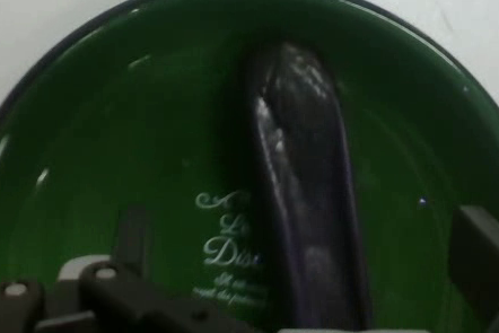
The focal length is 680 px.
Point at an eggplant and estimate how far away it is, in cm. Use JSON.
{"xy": [300, 148], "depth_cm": 25.8}
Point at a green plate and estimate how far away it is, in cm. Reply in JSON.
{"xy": [104, 137], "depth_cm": 28.6}
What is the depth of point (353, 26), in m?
0.273
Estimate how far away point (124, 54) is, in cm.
28.2
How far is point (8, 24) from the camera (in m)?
0.307
